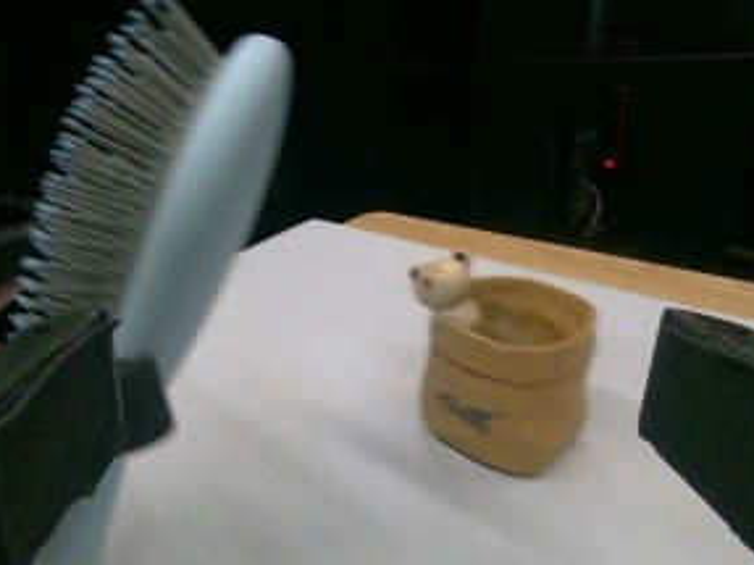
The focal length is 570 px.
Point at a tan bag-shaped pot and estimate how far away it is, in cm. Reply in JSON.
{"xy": [508, 366], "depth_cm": 25.3}
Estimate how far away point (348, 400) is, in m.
0.358
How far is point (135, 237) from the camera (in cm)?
13.0
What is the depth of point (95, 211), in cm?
13.3
